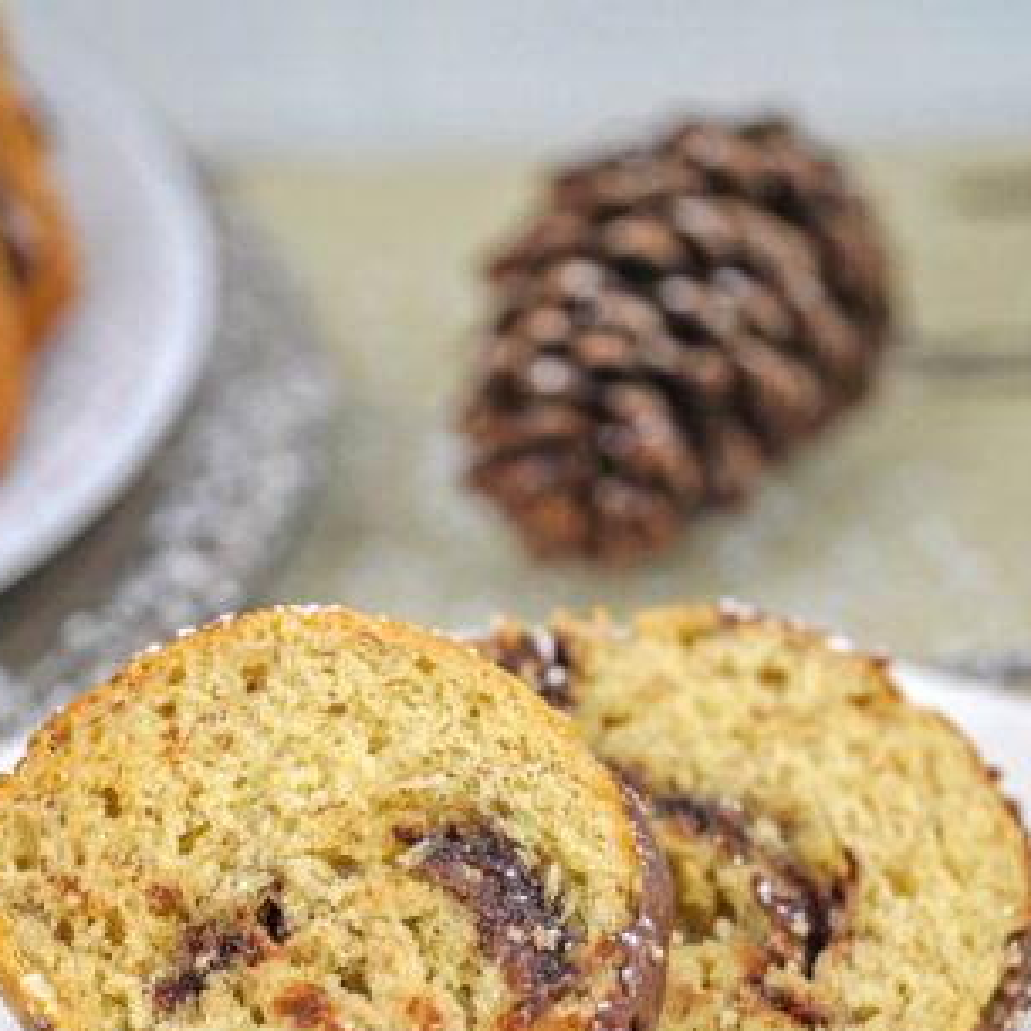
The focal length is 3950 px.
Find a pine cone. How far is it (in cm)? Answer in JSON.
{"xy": [670, 336], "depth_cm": 62.6}
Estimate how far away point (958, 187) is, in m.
0.774
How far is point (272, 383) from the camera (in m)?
0.670
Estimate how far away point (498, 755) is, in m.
0.444
